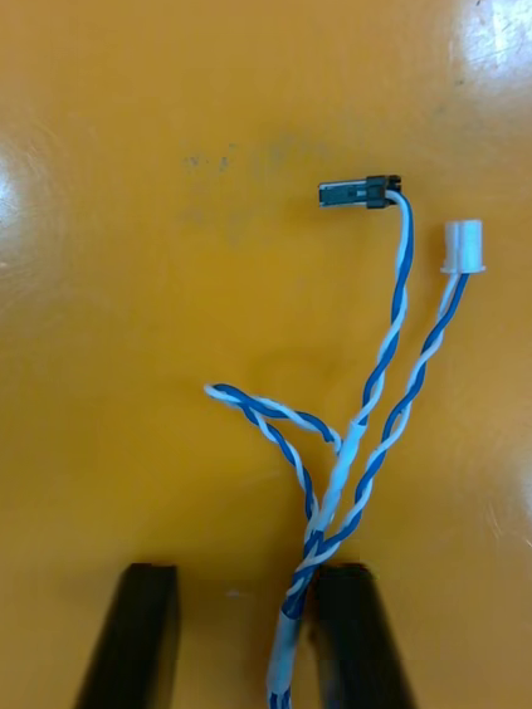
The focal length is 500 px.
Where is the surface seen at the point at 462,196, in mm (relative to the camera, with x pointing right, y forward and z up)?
(32, 80, 25)

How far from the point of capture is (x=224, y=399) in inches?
3.49

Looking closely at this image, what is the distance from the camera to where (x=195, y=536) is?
9.8cm

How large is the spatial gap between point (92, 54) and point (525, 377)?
0.089 meters

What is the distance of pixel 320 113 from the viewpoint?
0.076m

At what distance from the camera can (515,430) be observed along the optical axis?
0.305 feet

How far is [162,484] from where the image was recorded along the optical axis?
0.095m

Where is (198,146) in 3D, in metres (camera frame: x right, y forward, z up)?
(-0.011, 0.077, 0.033)

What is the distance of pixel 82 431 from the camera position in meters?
0.091

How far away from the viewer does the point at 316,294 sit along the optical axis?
3.32 inches

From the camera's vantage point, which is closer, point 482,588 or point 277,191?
point 277,191

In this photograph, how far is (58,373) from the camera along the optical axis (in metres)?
0.087

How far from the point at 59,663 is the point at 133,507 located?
44 millimetres

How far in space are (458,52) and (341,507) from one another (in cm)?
7.9

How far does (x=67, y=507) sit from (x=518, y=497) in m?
0.087

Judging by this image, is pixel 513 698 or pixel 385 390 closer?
pixel 385 390

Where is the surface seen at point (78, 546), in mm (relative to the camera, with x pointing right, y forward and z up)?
(-37, 99, -38)

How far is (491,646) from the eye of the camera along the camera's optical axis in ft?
0.358

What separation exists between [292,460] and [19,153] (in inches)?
2.76

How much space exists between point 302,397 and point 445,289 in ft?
0.100
